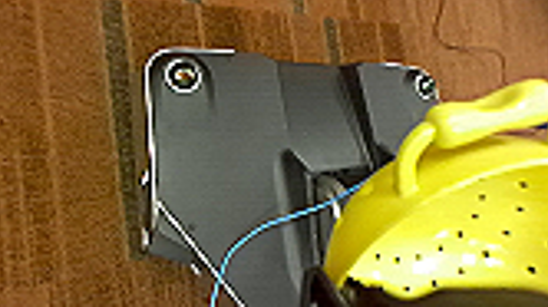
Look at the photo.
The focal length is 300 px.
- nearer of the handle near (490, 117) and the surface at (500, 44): The handle near (490, 117).
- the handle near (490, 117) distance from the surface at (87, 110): 0.747 m.
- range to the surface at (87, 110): 0.667 m.
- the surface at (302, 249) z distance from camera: 0.460 m.
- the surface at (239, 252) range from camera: 0.439 m.
